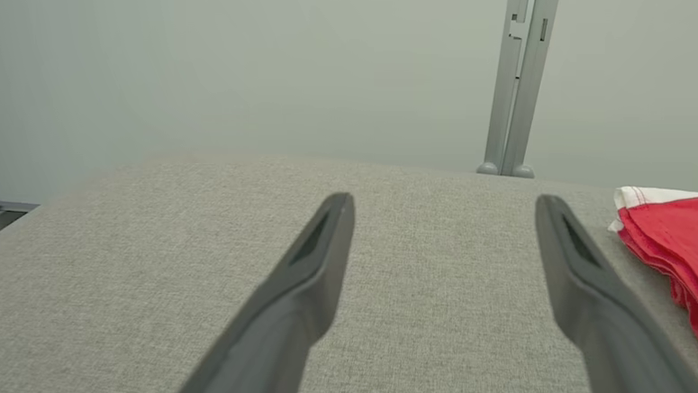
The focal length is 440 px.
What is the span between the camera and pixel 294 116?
81.7 cm

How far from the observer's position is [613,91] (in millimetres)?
676

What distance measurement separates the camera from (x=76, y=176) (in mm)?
969

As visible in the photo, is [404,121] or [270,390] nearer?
[270,390]

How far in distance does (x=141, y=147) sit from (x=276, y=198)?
592 millimetres

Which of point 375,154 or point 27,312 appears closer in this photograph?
point 27,312

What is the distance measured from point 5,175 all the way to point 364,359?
1.033 m

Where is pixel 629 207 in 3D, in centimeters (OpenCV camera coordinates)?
(22.4, 0.9, 31.9)

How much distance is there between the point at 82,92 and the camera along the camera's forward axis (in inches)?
34.36

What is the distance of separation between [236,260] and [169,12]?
58.9 cm

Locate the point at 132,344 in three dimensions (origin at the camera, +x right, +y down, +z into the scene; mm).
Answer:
(-123, 86, 280)

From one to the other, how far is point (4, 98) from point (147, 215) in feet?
2.342

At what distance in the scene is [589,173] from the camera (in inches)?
29.77

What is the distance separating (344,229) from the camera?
0.322 ft

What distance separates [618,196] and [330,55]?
543 mm

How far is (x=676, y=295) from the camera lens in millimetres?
262

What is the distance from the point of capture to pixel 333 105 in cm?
79.4

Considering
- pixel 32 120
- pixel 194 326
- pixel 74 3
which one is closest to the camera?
pixel 194 326

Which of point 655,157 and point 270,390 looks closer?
point 270,390

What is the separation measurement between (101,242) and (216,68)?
49.6 centimetres

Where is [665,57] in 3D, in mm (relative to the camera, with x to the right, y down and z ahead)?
(516, -230, 630)

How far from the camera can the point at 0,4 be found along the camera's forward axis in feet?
2.681

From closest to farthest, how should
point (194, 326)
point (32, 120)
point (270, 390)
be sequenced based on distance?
point (270, 390)
point (194, 326)
point (32, 120)
